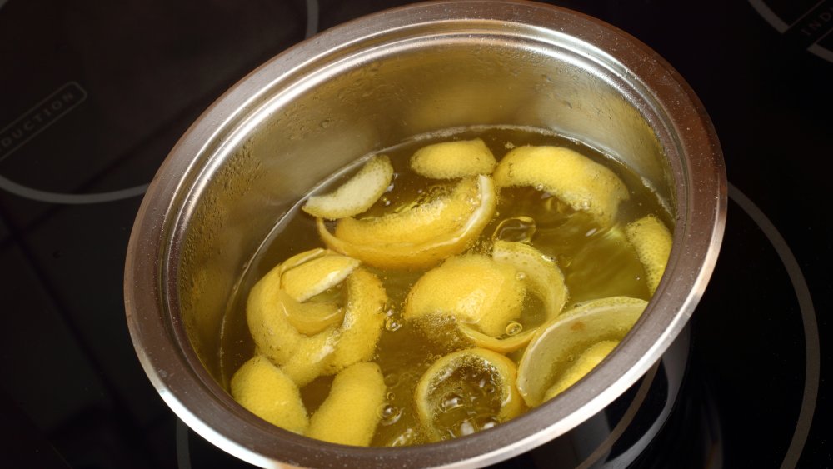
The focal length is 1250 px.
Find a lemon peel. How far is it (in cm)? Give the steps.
Position in the image: (423, 248)
Opposite edges: (330, 248), (493, 213)
Size in pixels = sqrt((493 - 330)**2 + (248 - 213)**2) = 167 px
Physical size ~ 5.6 cm
Distance from the camera = focal length * physical size / size in pixels = 1250 * 5.6 / 167 = 41.9 cm
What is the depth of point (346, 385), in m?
0.388
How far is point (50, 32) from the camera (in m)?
0.519
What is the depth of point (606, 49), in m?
0.401
